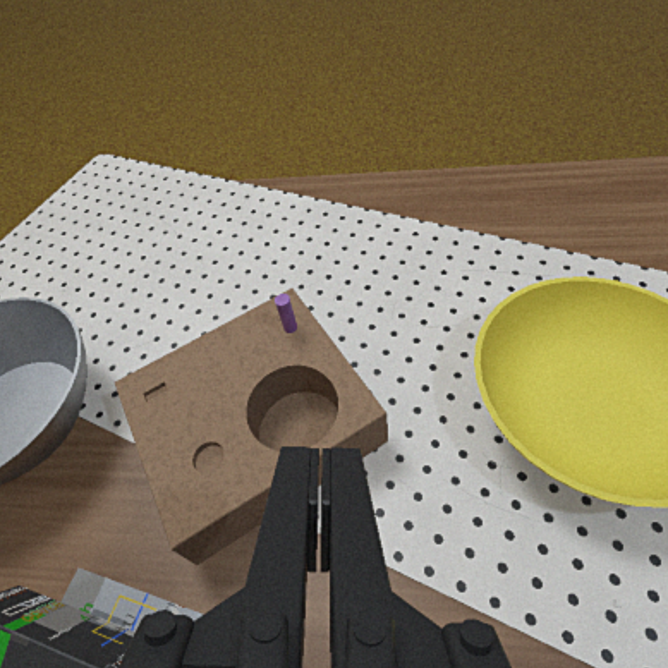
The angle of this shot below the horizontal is 56°.
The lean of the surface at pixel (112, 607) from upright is 90°.
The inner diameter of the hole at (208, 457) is 1.5 centimetres.
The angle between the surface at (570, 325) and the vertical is 50°.
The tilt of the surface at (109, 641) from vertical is 23°.
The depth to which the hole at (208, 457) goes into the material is 0.5 centimetres.
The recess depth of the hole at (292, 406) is 3.0 centimetres.
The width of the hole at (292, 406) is 4.6 centimetres.
